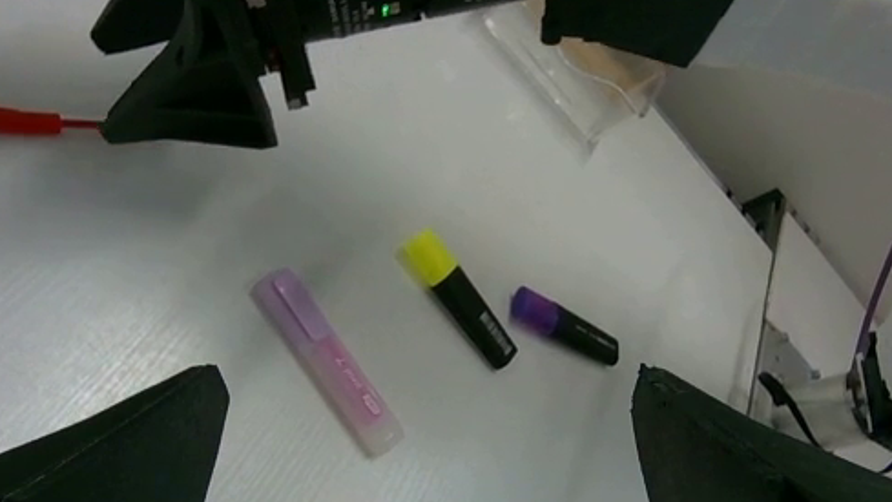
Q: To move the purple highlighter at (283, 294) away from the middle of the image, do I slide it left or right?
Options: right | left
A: left
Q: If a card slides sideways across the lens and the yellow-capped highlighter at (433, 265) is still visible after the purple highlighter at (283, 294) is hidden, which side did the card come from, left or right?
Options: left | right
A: left
